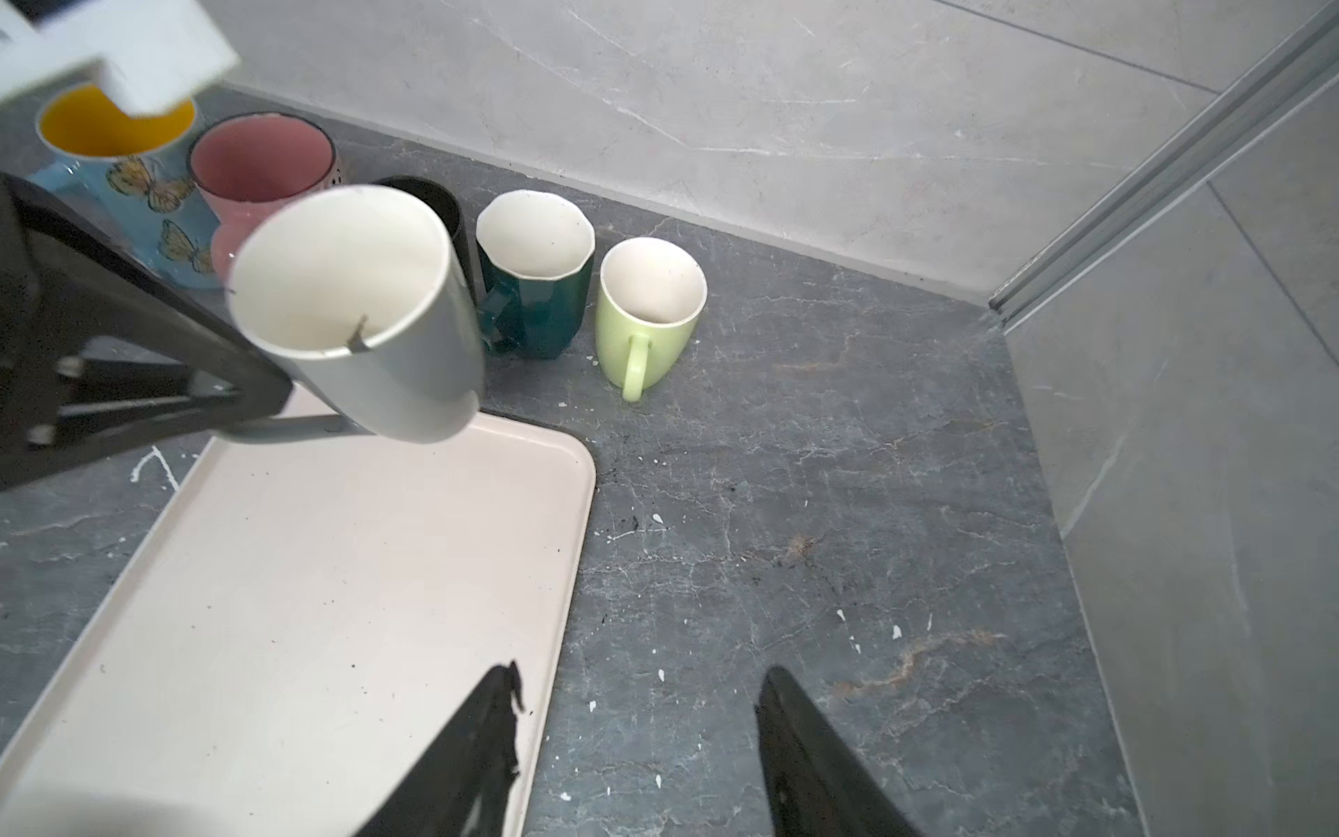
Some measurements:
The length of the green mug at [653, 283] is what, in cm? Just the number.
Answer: 11.9
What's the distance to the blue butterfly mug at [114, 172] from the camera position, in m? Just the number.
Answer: 0.300
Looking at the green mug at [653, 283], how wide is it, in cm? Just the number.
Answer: 7.5
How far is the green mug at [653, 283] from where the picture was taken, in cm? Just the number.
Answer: 38.5
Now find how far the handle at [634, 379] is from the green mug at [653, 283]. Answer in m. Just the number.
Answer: 0.095
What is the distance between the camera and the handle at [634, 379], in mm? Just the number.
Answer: 332
